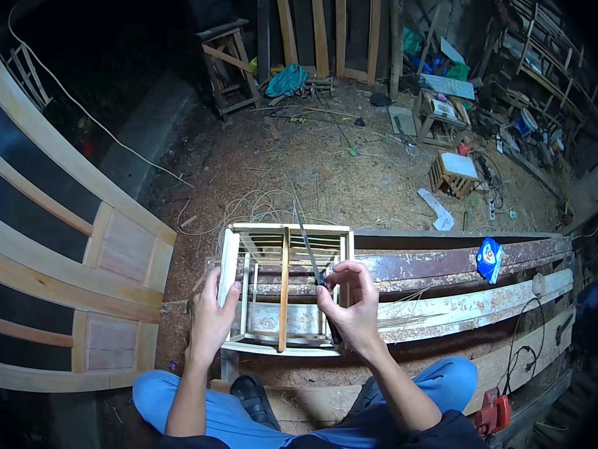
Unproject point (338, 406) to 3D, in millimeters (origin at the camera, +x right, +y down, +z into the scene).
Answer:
(139, 568, 549)

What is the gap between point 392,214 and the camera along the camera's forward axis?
142.7cm

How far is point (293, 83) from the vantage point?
1843mm

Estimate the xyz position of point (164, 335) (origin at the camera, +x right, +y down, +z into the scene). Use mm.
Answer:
(-848, 714, 1153)

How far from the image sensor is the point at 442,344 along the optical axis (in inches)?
36.02

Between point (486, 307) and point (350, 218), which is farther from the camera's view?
point (350, 218)

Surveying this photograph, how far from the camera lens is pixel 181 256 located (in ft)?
4.554

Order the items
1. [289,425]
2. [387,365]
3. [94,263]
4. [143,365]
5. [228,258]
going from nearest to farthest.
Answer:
[387,365] < [228,258] < [289,425] < [94,263] < [143,365]

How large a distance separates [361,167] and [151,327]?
5.908 ft

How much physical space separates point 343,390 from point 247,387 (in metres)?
0.298

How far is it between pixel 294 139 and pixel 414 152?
987 millimetres

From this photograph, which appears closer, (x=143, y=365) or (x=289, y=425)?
(x=289, y=425)

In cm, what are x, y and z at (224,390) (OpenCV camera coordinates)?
(-23.4, 54.3, 57.8)

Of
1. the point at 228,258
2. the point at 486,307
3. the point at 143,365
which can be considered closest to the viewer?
the point at 228,258

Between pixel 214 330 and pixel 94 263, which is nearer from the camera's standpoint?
pixel 214 330

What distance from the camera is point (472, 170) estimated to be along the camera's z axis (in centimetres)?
119.4

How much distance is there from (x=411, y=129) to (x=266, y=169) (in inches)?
50.90

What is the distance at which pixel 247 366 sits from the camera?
101.0cm

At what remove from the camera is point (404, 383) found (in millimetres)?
255

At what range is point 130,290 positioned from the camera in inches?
40.00

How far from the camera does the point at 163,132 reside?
1979 millimetres

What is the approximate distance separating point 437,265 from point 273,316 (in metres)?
0.590

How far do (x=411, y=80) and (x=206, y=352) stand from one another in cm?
246.1
